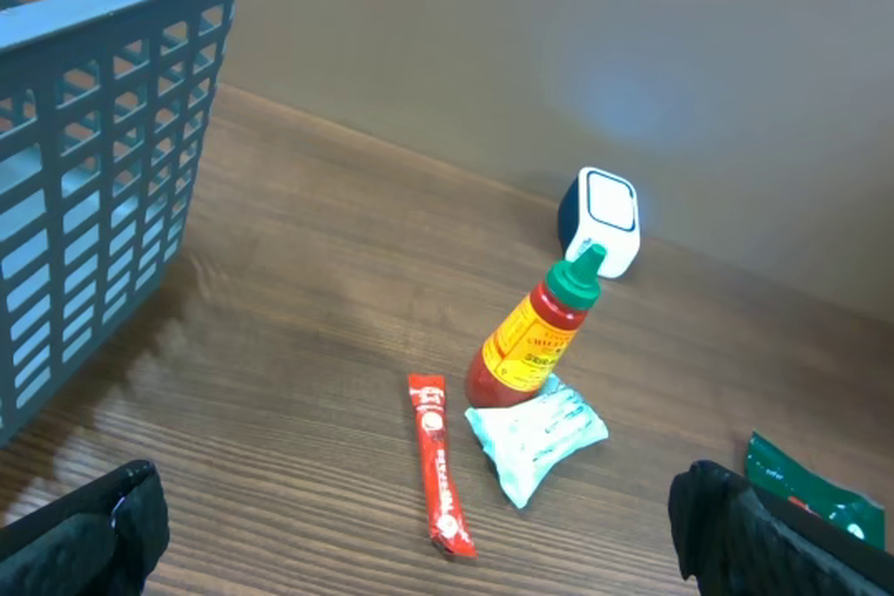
**The distance from the gripper fingertips to the red sauce bottle is what?**
Around 35.1 cm.

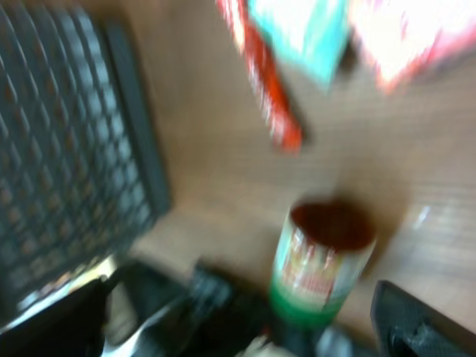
**The distance from the gripper fingertips to the green-lidded jar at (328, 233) is what?**
Around 14.9 cm.

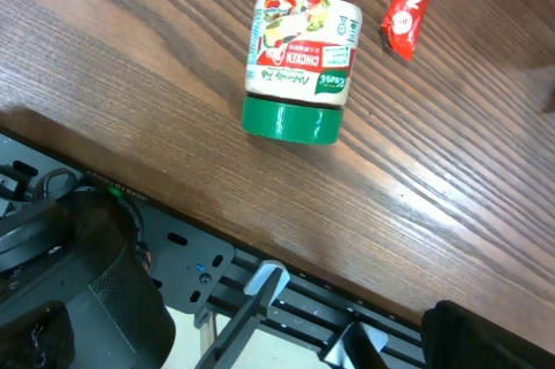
**The distance from the gripper fingertips to the green-lidded chicken stock jar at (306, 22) is what?**
Around 17.1 cm.

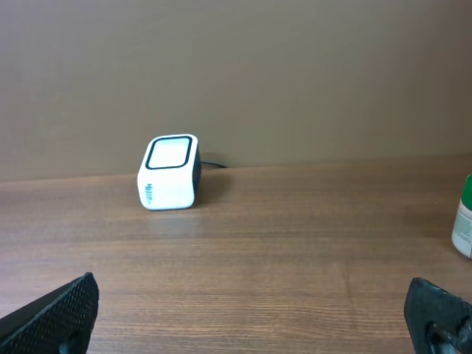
**The distance from the gripper fingertips to the white barcode scanner is what?**
Around 42.6 cm.

